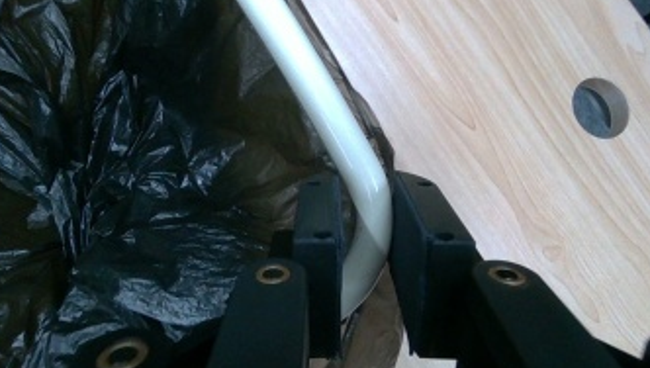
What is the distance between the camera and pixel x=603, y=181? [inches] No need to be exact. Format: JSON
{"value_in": 13}
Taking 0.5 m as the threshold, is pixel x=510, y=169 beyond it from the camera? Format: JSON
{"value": false}
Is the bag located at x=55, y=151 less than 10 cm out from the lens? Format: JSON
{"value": false}
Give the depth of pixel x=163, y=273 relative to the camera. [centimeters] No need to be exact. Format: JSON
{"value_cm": 13}
